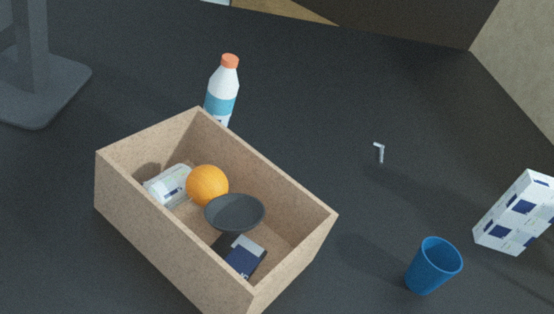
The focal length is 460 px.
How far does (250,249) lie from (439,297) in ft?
1.117

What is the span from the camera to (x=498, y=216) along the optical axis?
0.857 m

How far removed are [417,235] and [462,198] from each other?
0.194 m

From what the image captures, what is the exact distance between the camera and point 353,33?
147.0 cm

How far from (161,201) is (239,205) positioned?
0.118 meters

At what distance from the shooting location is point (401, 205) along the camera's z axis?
925 mm

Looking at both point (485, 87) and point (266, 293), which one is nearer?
point (266, 293)

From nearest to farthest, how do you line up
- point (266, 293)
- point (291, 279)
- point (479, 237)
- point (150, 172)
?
point (266, 293)
point (291, 279)
point (150, 172)
point (479, 237)

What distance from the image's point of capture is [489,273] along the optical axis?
33.72 inches

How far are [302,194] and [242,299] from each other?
7.83 inches

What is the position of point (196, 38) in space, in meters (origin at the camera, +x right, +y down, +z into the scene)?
(-0.205, -0.302, 1.170)

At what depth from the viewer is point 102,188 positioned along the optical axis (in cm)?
67.1

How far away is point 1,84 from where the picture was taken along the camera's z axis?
2.751 feet

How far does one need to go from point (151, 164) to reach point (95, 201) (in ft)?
0.343

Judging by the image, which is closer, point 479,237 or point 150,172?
point 150,172

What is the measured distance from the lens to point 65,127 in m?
0.819

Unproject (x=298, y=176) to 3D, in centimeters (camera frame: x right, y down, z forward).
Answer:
(4.2, 3.9, 89.9)

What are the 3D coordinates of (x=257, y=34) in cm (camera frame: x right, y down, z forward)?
(-5.6, -34.0, 127.8)

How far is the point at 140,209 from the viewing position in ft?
2.054

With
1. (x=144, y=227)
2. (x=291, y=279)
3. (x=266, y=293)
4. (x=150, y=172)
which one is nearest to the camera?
(x=266, y=293)

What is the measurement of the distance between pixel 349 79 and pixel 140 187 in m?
0.778

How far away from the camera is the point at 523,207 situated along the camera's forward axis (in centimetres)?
83.0
